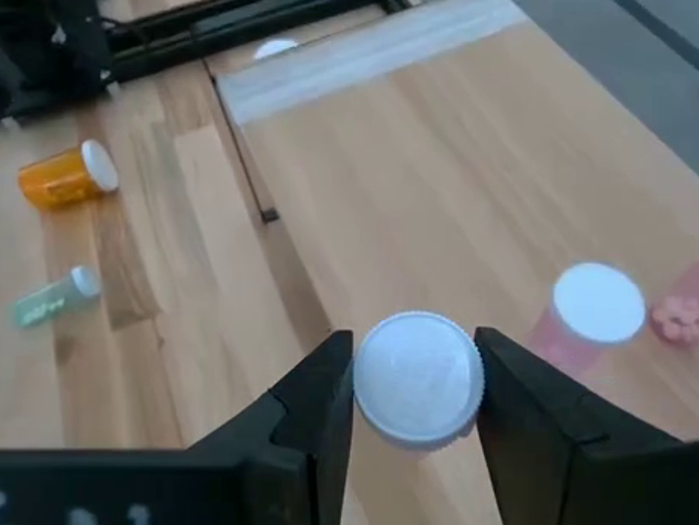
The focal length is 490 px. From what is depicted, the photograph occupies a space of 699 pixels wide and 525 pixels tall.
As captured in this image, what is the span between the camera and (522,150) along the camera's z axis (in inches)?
9.93

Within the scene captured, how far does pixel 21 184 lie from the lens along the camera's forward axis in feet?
1.383

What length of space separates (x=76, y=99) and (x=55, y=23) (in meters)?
0.072

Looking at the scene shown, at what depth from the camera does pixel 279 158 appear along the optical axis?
0.262 m

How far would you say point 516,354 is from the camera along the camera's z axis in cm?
9.0

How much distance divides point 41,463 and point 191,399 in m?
0.337

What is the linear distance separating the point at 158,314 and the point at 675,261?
0.344 meters

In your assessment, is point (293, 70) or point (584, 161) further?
point (293, 70)

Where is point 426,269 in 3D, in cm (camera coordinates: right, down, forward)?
(3.5, 0.3, 22.2)

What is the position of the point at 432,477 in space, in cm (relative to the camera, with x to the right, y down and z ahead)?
(5.4, 13.8, 31.3)

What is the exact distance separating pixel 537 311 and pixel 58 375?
0.343 metres

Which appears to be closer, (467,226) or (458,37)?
(467,226)

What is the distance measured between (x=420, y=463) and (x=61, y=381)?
0.877ft

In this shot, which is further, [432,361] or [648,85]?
[648,85]

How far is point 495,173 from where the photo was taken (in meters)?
0.246

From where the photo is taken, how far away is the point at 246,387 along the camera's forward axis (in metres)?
0.353

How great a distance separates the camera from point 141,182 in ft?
1.503

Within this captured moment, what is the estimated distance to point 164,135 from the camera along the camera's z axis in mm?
487

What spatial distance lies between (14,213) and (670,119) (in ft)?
5.623

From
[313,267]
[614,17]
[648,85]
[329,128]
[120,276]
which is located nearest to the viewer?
[313,267]

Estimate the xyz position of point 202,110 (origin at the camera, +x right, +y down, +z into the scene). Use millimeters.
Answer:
(-148, -154, 501)

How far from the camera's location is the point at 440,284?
0.716 ft

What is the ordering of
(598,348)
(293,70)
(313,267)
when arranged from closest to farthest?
1. (598,348)
2. (313,267)
3. (293,70)
